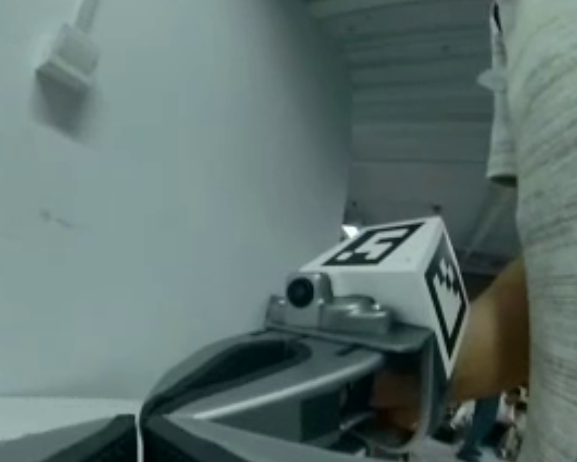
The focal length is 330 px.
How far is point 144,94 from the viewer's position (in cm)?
61.4

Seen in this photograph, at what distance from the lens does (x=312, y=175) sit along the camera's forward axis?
1.667 metres

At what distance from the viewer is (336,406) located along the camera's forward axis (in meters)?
0.133

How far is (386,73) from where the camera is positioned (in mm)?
2392

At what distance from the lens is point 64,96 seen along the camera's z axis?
1.436 feet

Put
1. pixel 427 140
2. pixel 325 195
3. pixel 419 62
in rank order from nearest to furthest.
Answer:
pixel 325 195
pixel 419 62
pixel 427 140

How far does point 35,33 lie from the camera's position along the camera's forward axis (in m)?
0.377

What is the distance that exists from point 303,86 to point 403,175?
2.757m

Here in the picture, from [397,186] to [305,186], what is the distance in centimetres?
301.0

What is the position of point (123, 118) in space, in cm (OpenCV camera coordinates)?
(-29.9, -22.6, 56.3)

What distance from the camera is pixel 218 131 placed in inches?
34.64

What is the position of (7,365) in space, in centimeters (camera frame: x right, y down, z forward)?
(-41.4, 21.2, 35.1)

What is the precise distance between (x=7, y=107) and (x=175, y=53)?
44.5cm

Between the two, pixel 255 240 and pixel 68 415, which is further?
pixel 255 240

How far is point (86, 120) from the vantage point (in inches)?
19.00

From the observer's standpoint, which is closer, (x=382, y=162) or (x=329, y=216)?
(x=329, y=216)

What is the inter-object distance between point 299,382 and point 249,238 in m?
0.969

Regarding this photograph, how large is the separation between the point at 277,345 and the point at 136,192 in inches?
21.18

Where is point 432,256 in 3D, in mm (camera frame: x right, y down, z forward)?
(77, 12, 185)

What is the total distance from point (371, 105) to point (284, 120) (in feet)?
5.762

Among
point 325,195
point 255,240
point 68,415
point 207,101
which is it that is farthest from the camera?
point 325,195

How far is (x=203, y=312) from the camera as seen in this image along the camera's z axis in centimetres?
87.0

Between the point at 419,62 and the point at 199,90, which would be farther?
the point at 419,62
